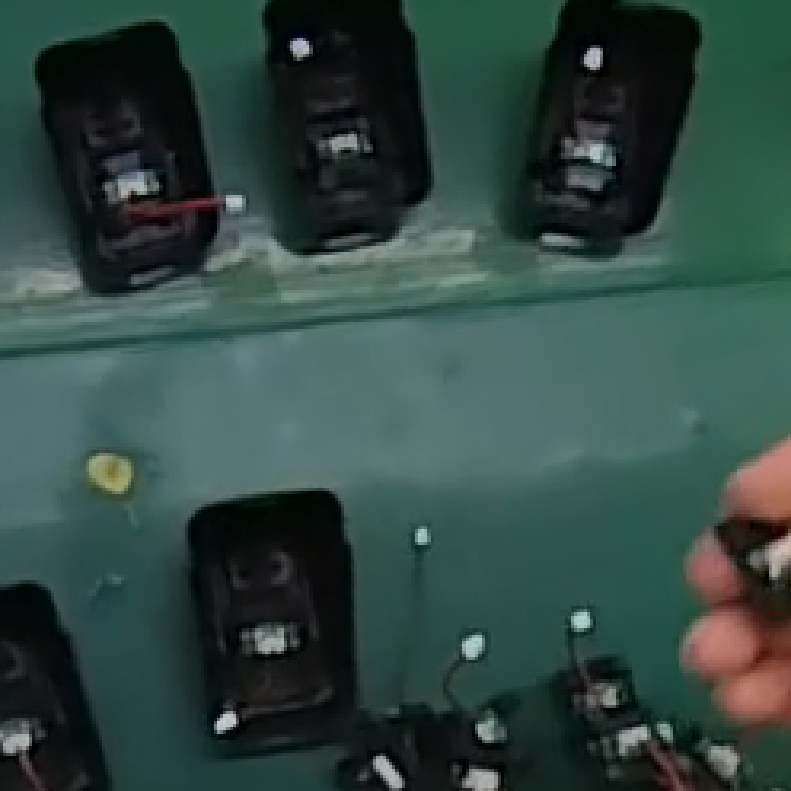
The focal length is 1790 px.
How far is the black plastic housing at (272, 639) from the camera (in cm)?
50.0
